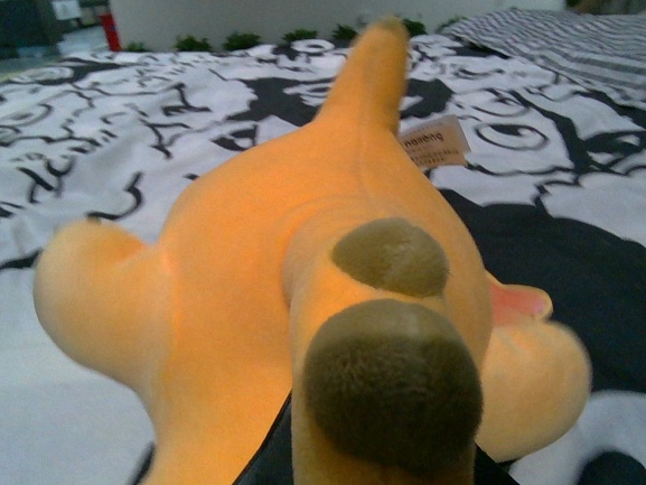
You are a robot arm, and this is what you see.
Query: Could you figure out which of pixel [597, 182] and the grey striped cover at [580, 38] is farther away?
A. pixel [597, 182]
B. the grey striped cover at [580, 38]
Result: B
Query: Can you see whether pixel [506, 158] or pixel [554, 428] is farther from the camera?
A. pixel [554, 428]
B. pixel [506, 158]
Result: B
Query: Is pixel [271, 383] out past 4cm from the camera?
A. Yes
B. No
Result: A
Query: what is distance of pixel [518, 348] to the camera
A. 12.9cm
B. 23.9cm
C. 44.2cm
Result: A
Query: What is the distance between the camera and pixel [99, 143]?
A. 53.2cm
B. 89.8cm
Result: A
